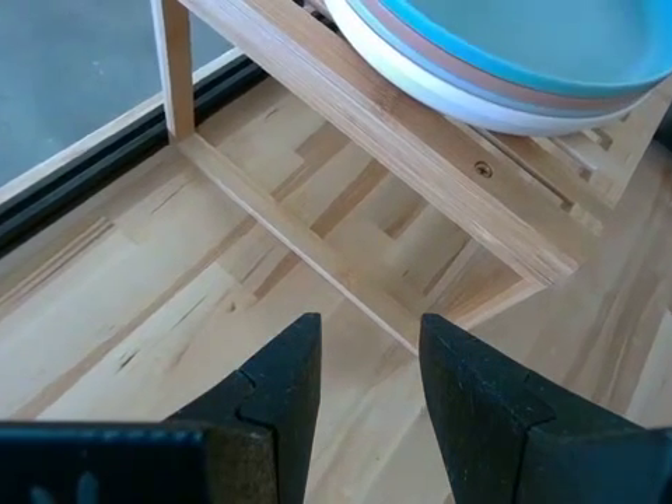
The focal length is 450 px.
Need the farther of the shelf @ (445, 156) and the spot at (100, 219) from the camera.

the spot at (100, 219)

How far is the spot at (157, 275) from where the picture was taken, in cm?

31 cm

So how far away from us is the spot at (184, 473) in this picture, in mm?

36 mm

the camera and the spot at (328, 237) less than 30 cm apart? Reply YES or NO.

NO

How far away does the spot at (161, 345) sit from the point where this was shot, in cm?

29 cm

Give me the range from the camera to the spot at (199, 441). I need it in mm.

35 mm

